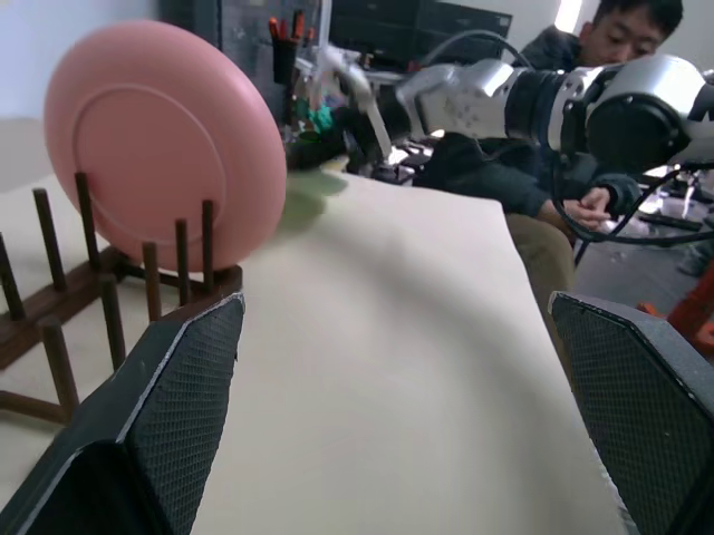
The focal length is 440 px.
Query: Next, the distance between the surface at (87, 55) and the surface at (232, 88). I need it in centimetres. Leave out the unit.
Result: 8.1
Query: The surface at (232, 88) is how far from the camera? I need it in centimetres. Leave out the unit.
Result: 25.4
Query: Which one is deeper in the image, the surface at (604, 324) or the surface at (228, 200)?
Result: surface at (228, 200)
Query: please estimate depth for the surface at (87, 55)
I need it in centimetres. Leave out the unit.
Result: 24.5
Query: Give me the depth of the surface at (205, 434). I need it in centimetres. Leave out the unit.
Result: 7.8
